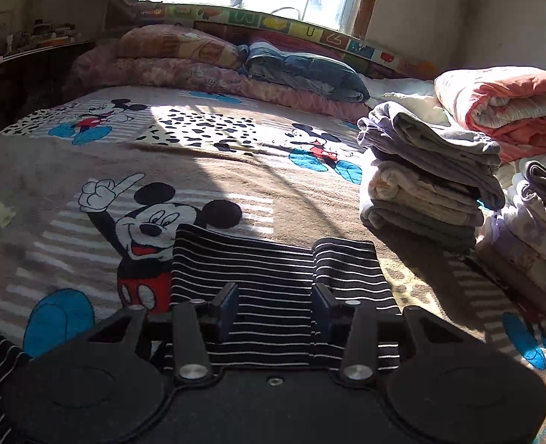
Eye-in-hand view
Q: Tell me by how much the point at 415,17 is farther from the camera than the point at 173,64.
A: 26.1 centimetres
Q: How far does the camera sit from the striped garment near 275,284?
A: 28.4 centimetres
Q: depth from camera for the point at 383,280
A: 30.9 centimetres
